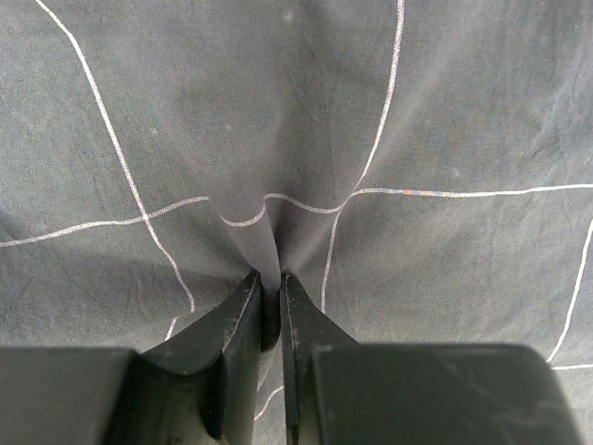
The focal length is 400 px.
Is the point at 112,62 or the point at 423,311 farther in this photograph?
the point at 423,311

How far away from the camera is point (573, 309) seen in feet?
0.520

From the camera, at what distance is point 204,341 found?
3.16 inches

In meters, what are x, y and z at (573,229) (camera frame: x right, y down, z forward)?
(0.100, 0.002, 0.143)

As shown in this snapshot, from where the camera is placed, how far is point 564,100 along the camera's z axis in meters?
0.123

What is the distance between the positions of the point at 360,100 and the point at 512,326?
0.370 feet

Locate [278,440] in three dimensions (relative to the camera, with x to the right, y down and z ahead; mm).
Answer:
(-8, 95, 166)

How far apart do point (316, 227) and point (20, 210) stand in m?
0.095

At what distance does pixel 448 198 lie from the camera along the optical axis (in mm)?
133

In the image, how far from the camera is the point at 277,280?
141 millimetres

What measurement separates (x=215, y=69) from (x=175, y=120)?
0.061 ft

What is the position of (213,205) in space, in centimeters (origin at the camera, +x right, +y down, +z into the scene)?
(-2.7, -0.5, 12.8)

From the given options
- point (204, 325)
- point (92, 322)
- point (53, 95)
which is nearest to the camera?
point (204, 325)

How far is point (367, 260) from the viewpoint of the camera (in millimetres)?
140

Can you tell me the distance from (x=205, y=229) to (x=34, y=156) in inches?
2.19

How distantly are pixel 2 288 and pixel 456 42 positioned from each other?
168 millimetres

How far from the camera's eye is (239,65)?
113mm

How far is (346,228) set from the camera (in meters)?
0.134

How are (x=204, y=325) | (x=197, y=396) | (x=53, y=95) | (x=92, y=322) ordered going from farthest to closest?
(x=92, y=322) > (x=53, y=95) > (x=204, y=325) > (x=197, y=396)

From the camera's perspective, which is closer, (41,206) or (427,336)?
(41,206)

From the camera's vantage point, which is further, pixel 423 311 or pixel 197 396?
pixel 423 311

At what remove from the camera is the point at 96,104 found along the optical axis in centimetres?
11.3
